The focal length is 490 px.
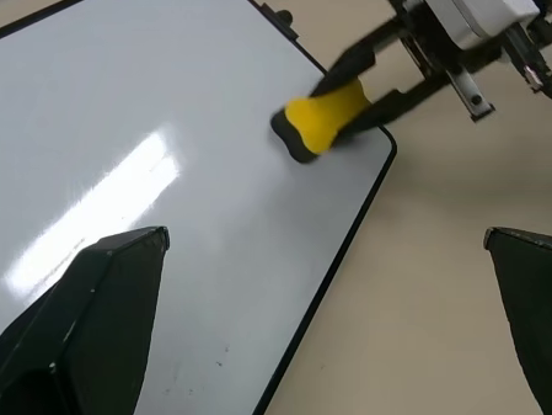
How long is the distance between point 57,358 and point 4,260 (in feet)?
0.542

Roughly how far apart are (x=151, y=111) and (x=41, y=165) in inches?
2.80

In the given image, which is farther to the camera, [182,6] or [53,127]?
[182,6]

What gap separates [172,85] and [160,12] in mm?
59

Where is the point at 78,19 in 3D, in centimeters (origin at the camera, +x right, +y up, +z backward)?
(-11.4, 10.9, -28.0)

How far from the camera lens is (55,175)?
22.8 cm

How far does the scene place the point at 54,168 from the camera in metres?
0.229

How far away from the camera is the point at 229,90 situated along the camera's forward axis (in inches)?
12.30

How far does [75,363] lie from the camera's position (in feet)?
0.202

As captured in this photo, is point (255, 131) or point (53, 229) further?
point (255, 131)

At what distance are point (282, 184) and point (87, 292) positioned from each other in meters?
0.233

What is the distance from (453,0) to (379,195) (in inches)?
5.73

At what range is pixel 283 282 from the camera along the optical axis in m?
0.264

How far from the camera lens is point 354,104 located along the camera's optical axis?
0.305 m

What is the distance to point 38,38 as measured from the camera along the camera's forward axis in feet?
0.848

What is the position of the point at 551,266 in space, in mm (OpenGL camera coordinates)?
(46, -10, -79)

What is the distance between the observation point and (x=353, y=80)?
0.296 meters

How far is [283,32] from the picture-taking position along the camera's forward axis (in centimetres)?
35.9

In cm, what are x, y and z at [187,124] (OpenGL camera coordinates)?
(-5.1, 4.8, -28.3)

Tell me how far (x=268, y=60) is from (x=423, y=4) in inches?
4.72
